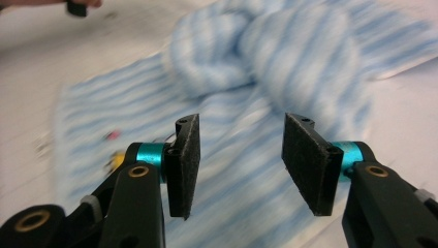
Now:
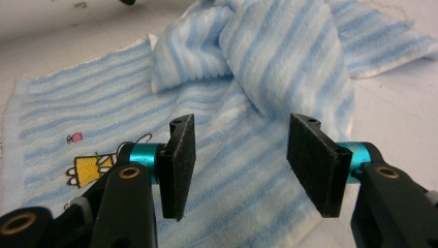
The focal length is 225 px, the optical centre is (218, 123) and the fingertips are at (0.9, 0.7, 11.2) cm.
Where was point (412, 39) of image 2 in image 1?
[429, 39]
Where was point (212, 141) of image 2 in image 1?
[234, 141]
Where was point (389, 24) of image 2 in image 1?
[406, 25]
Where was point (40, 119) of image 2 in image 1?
[81, 119]
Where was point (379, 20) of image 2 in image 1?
[396, 21]
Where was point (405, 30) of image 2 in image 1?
[422, 30]
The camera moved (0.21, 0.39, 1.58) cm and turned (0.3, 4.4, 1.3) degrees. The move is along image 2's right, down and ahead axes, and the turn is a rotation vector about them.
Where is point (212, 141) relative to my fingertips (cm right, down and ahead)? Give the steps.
Match in image 1: (234, 141)
Lens distortion: small
Corrected for the turn = (234, 141) rotated by (-0.3, -4.4, -1.3) degrees = (217, 142)
Shift in x = 217 - 212 = 5 px, too small to triangulate
Depth ≈ 15.9 cm
Right of the camera = (x - centre x) * depth / focal length = (212 - 218) * 15.9 / 225 = -0.4 cm
Down from the camera = (y - centre y) * depth / focal length = (141 - 123) * 15.9 / 225 = 1.3 cm
Offset = (right, down, depth) - fingertips = (-0.4, 1.3, 15.9) - (0.9, 0.7, 11.2) = (-1.3, 0.6, 4.7) cm
Is that point where the fingertips would close? no
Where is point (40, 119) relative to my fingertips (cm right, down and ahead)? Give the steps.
Match in image 1: (81, 119)
Lens distortion: small
Corrected for the turn = (81, 119) rotated by (-0.3, -4.4, -1.3) degrees = (56, 123)
Shift in x = 56 - 40 = 16 px
Pixels from centre = 56 - 218 = -162 px
Depth = (focal length * move right - pixels from centre * move ahead) / shift = (225 * 0.21 - (-162) * 1.58) / 16 = (47.25 - (-255.96)) / 16 = 303.21 / 16 = 19.0 cm
Right of the camera ≈ -15.2 cm
Down from the camera ≈ -0.4 cm
Offset = (right, down, depth) - fingertips = (-15.2, -0.4, 19.0) - (0.9, 0.7, 11.2) = (-16.1, -1.1, 7.8) cm
Is that point where the fingertips would close? no
